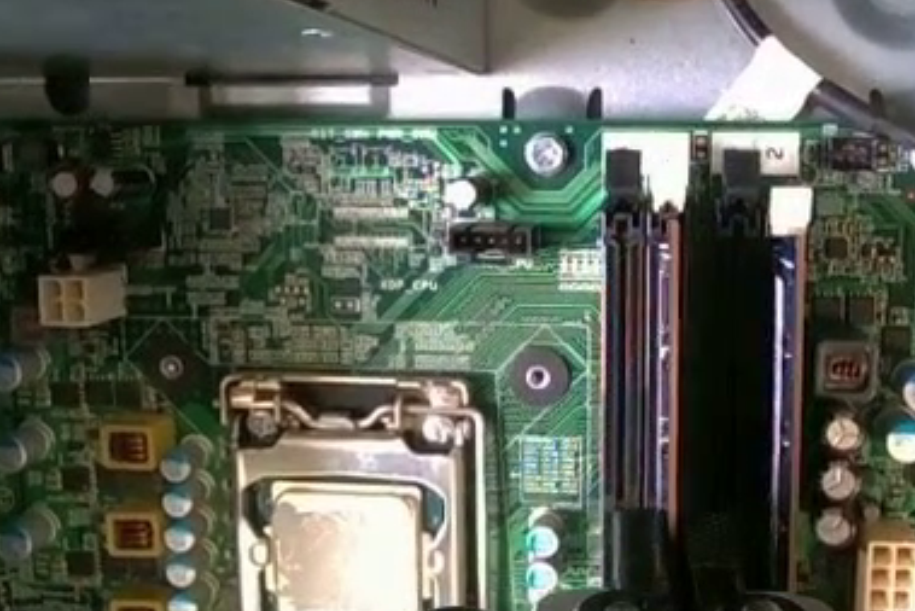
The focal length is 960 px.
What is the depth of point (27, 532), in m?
0.20
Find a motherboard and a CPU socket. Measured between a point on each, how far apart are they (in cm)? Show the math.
Motherboard: at (191, 404), depth ≈ 19.3 cm
CPU socket: at (358, 469), depth ≈ 18.7 cm
Difference across the image ≈ 3.7 cm
Depth difference = 19.3 - 18.7 = 0.6 cm
Distance = sqrt(difference across the image^2 + depth difference^2) = sqrt(3.7^2 + 0.6^2) = 3.7 cm
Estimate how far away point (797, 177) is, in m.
0.18
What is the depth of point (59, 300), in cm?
18.3
